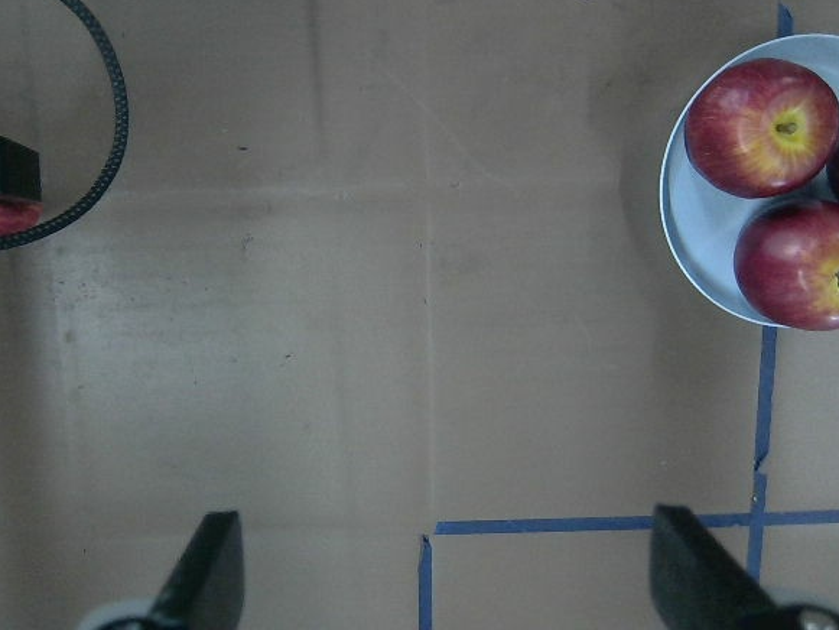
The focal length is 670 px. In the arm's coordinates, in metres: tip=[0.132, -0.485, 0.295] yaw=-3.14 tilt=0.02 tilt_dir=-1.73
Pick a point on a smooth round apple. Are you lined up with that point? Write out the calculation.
Smooth round apple: pixel (763, 124)
Going straight down, the gripper lands at: (413, 334)
Gap right in the picture ≈ 0.190 m
Gap up in the picture ≈ 0.125 m
Picture right, in the arm's axes = (cos(yaw), sin(yaw)) = (cos(-3.14), sin(-3.14)) = (-1.000, -0.002)
Picture up, in the arm's axes = (-sin(yaw), cos(yaw)) = (0.002, -1.000)
Move = gap right × picture right + gap up × picture up = 0.190 × (-1.000, -0.002) + 0.125 × (0.002, -1.000) = (-0.190, -0.125) m
New position = tip + move = (0.132, -0.485) + (-0.190, -0.125) = (-0.058, -0.610) m
Distance to move = √((-0.190)² + (-0.125)²) = 0.227 m
Lined up (within 0.02 m)? 0.227 ≥ 0.02, so no
